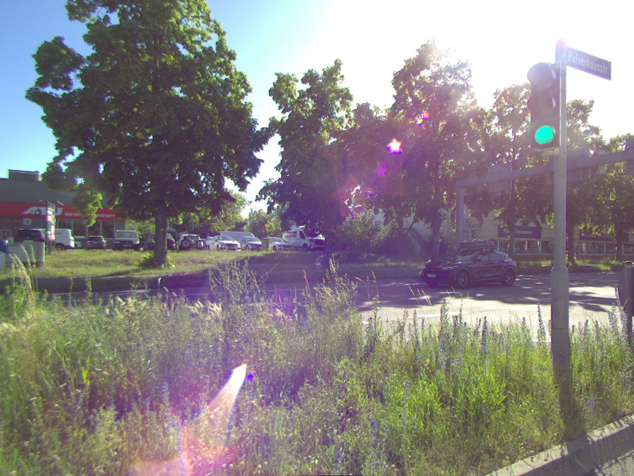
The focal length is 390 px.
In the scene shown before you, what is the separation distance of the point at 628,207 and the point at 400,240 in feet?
88.3

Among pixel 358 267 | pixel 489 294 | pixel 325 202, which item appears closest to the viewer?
pixel 489 294

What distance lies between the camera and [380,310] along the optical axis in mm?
8790

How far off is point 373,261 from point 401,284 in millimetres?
11856

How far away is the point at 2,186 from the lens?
45.1 metres

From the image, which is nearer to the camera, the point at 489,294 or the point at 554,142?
the point at 554,142

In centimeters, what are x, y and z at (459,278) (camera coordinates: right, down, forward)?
(584, 161, 1573)

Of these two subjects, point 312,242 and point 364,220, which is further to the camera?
point 364,220

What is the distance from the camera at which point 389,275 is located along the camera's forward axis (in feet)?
72.0

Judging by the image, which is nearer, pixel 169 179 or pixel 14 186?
pixel 169 179

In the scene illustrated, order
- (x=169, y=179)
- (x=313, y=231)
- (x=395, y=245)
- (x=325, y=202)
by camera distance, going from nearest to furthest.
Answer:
(x=169, y=179) < (x=325, y=202) < (x=313, y=231) < (x=395, y=245)

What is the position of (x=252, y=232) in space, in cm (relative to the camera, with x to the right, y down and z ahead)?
(-907, -73, 5572)

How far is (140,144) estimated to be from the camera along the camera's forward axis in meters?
21.3

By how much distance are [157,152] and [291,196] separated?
7853 mm

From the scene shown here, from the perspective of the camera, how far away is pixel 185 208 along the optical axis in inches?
862

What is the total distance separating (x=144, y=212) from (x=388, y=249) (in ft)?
75.4

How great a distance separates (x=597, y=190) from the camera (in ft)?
129

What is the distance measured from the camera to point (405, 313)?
8613mm

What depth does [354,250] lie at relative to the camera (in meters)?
33.2

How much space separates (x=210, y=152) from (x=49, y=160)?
29.5ft

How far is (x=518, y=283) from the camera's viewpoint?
16585 millimetres

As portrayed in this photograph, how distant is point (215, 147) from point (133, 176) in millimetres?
4726

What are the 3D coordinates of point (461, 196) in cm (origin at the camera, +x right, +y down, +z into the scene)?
(1067, -296, 2831)
